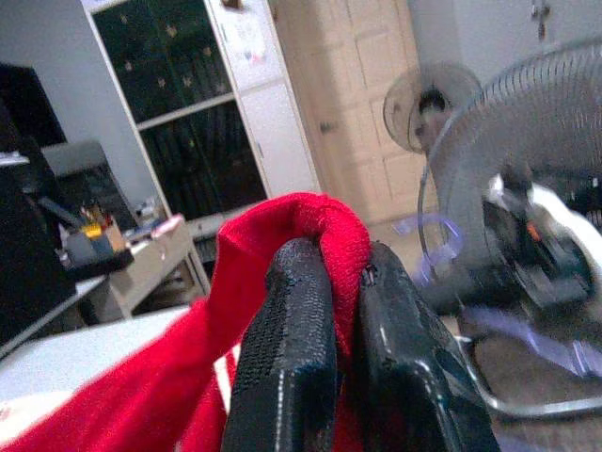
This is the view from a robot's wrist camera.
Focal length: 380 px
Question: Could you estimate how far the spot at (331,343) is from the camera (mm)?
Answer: 60 millimeters

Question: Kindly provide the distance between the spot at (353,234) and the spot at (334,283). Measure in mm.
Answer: 12 millimeters

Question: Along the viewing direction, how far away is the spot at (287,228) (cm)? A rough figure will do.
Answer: 10 centimeters

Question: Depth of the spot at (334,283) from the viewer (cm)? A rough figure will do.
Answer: 7 centimeters

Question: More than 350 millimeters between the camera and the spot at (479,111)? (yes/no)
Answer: yes

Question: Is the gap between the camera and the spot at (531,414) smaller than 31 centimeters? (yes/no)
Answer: no

